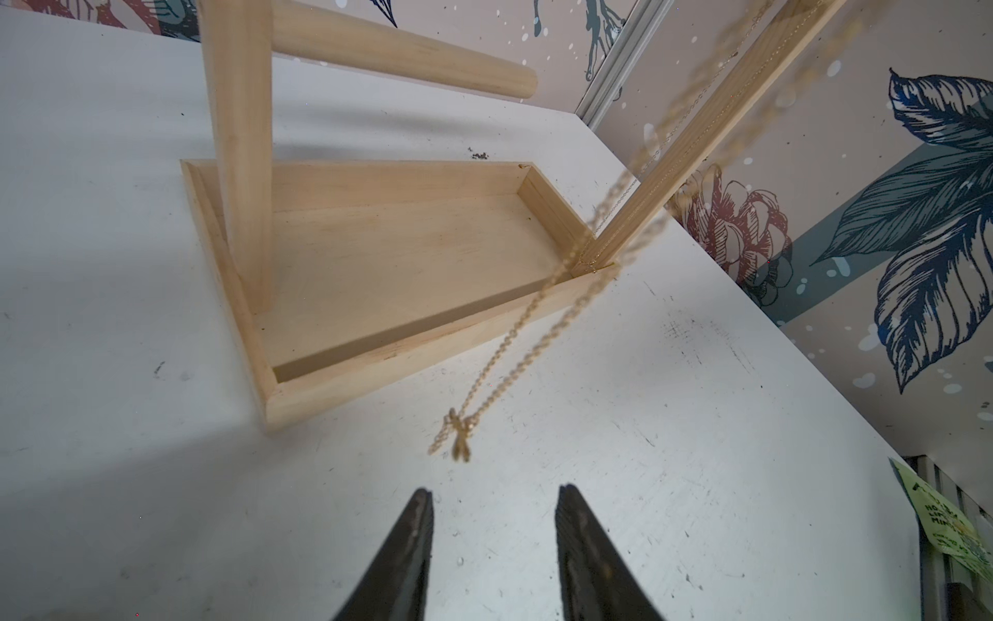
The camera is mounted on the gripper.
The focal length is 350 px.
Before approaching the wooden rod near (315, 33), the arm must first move 6.0 centimeters to the left and 11.1 centimeters up.
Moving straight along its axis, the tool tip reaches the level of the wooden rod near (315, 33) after 8.0 centimeters.
